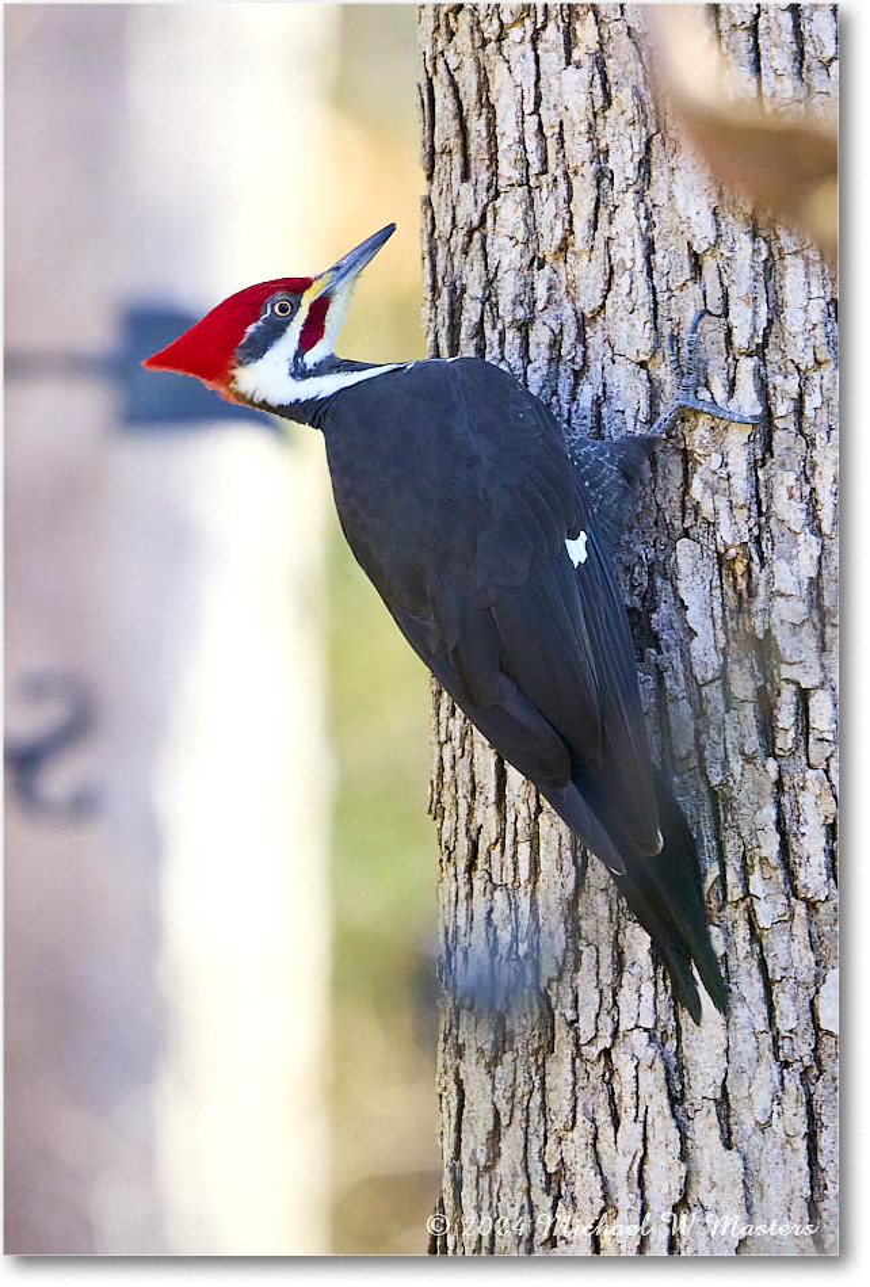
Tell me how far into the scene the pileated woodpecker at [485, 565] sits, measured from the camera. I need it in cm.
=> 79.2
